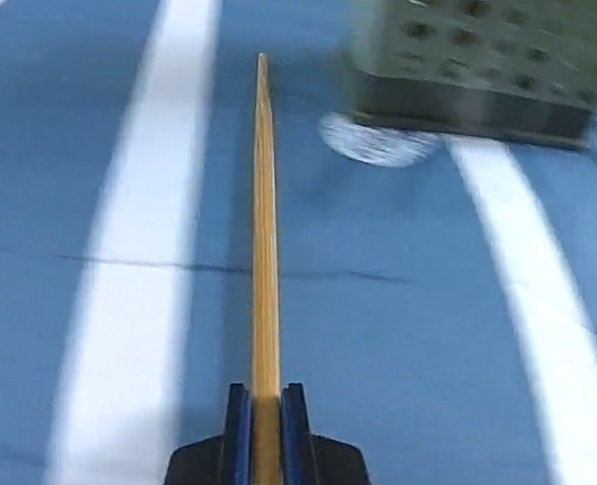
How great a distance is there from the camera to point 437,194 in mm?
192

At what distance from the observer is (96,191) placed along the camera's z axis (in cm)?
16.9

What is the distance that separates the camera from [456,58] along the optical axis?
0.196 meters

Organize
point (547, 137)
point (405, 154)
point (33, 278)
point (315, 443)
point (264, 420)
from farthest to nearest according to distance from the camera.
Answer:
point (547, 137) > point (405, 154) > point (33, 278) > point (264, 420) > point (315, 443)

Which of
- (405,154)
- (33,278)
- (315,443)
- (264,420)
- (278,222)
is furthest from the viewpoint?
(405,154)

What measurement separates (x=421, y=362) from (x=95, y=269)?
0.097 metres

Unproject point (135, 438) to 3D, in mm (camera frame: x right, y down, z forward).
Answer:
(-39, 47, 117)

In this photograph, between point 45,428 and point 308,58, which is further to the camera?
point 308,58

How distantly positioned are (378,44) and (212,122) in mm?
70

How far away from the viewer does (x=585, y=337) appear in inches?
6.21

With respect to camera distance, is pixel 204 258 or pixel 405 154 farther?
pixel 405 154

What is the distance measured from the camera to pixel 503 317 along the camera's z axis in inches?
6.23

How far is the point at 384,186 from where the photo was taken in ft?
0.623

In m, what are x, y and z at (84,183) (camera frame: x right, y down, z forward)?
(-0.072, -0.021, 0.170)

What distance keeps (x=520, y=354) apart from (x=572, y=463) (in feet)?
0.123

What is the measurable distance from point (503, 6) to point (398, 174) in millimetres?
78

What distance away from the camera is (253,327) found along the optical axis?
5.46 inches

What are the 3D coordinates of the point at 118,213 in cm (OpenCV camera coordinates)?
(-5.7, -1.0, 16.3)

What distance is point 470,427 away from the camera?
0.433ft

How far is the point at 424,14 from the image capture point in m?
0.180

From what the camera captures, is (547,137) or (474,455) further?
(547,137)

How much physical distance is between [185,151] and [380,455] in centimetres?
12.3

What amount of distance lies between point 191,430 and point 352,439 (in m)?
0.040
